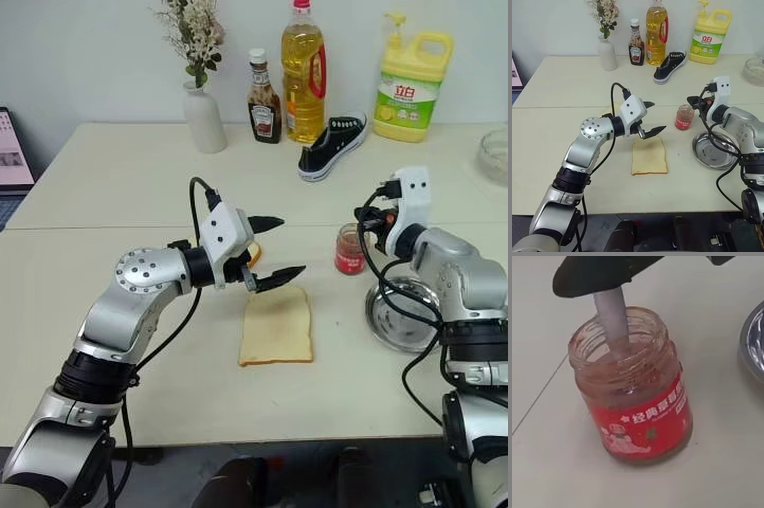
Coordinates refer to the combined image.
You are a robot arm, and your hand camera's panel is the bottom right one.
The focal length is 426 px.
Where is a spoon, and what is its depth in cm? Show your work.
Pixel: (614, 321)
Edge pixels: (607, 290), (622, 357)
Span in the image = √((622 - 607)² + (357 - 290)²) = 69 px
True span ≈ 3.5 cm
Distance from the camera = focal length × true span / span in the image = 426 × 3.5 / 69 = 21.6 cm
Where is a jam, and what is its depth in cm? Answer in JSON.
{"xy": [631, 390], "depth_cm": 21.3}
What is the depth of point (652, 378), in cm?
21.6
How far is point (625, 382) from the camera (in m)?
0.21
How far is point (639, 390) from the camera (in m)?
0.21
